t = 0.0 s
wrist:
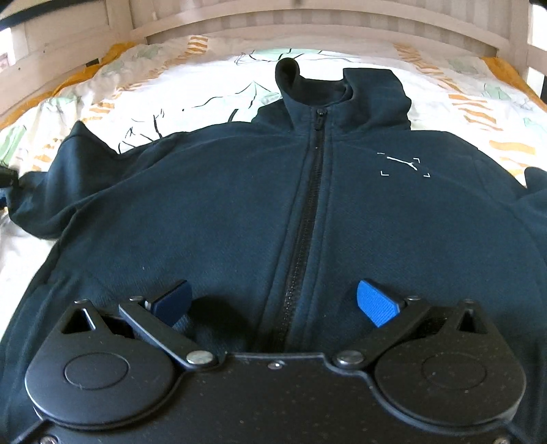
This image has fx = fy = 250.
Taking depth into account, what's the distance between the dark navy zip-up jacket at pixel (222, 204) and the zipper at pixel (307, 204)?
Approx. 2.4 inches.

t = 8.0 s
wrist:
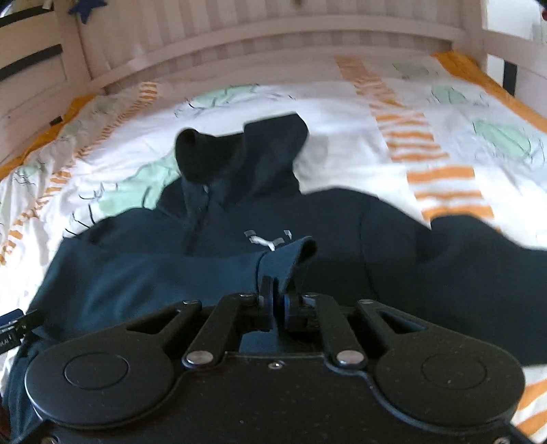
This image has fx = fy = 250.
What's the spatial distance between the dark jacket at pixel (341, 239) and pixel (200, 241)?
Approx. 5.3 inches.

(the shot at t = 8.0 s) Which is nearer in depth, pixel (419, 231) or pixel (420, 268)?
Pixel (420, 268).

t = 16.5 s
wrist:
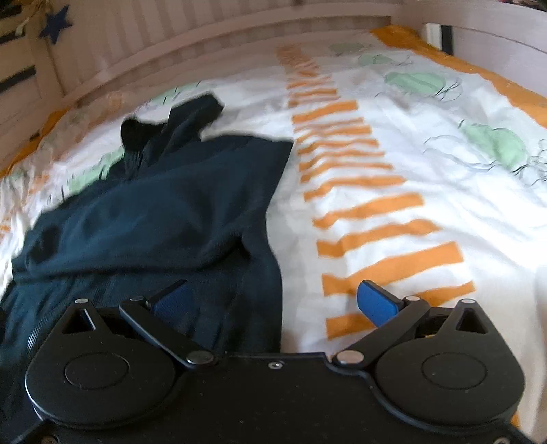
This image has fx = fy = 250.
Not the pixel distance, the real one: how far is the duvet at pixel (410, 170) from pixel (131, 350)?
Approx. 9.3 inches.

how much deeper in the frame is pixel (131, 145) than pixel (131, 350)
Approx. 12.3 inches.

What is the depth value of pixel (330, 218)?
Approx. 7.3 inches.

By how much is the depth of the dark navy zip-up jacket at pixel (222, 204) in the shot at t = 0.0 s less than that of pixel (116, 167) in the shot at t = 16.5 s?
6.9 inches.

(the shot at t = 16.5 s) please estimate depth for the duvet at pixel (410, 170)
Approx. 8.1 inches.

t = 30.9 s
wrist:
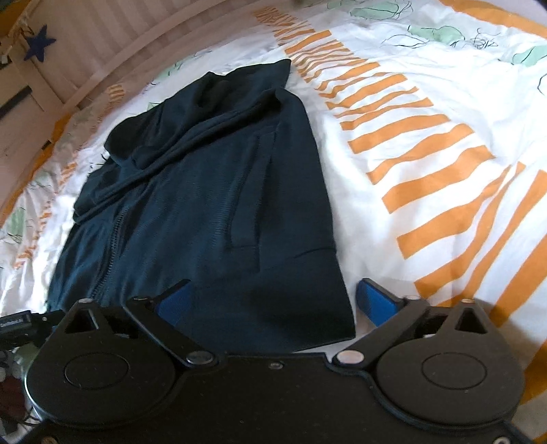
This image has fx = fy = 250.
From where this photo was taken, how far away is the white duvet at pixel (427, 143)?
Approx. 6.1 inches.

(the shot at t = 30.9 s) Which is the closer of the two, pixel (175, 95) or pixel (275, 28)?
Pixel (175, 95).

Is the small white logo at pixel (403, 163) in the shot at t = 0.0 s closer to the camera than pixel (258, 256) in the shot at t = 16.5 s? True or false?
False.

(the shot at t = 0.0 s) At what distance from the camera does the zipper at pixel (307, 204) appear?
Approx. 6.7 inches.

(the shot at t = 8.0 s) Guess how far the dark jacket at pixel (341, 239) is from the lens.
Approx. 8.2 inches.

